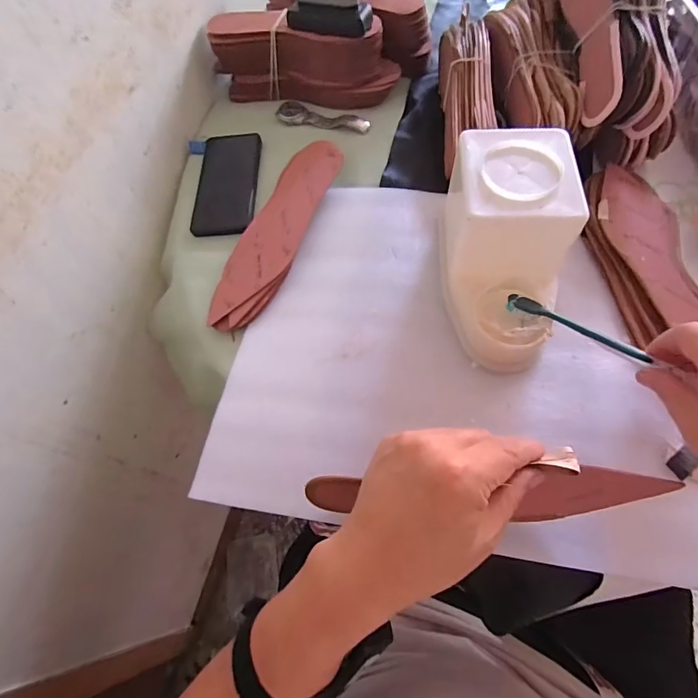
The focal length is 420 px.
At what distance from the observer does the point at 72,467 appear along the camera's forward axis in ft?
1.676

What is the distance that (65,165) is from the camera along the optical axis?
1.408ft

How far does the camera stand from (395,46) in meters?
0.546

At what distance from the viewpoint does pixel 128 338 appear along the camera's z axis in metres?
0.558

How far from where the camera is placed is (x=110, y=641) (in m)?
0.619

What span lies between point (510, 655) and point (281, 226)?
0.508 m

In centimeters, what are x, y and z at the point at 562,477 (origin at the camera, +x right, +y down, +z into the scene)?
(14.2, 8.5, 27.8)

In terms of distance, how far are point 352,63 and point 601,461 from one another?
531mm

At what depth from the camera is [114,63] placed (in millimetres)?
459

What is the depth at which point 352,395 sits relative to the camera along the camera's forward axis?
0.398 metres

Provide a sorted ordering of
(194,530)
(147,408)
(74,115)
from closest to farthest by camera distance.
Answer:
(74,115) < (147,408) < (194,530)

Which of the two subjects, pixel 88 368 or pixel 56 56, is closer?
pixel 56 56

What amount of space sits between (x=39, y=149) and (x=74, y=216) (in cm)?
8.0

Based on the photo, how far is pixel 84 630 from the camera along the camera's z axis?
0.574 metres

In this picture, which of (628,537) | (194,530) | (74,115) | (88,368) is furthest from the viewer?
(194,530)

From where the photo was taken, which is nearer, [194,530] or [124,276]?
[124,276]

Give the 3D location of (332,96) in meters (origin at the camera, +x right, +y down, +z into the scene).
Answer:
(-0.021, -0.353, 0.579)

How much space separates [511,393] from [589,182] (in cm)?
28.1

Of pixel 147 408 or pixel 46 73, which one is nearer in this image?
pixel 46 73

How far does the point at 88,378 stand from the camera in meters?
0.506

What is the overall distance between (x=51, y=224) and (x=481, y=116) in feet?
1.547

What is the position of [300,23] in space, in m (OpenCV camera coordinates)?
(-0.062, -0.427, 0.541)

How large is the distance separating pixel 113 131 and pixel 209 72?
0.672 feet
